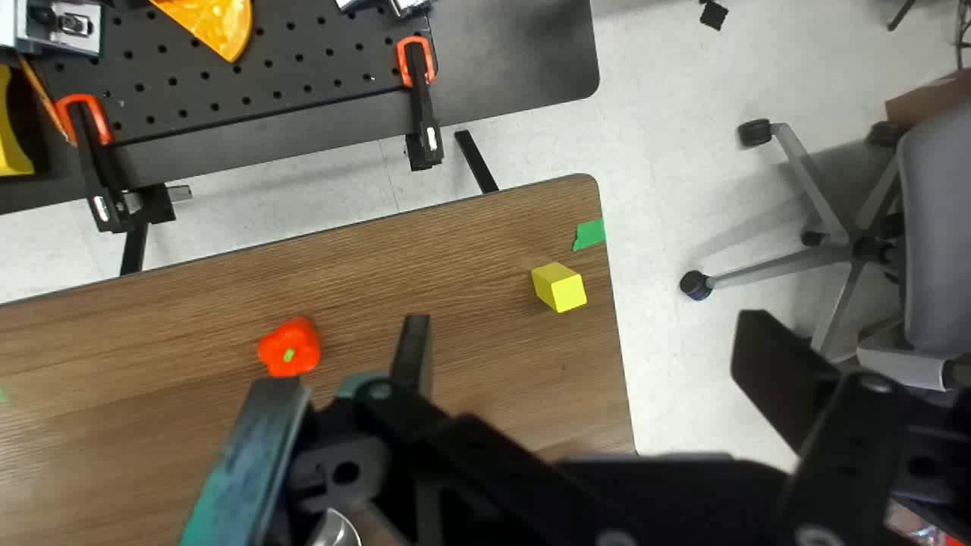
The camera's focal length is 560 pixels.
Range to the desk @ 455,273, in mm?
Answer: 535
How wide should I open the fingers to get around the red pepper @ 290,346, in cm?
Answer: 4.8
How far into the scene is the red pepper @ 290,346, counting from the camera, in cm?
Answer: 44.4
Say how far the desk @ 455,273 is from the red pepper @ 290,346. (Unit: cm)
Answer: 16.7
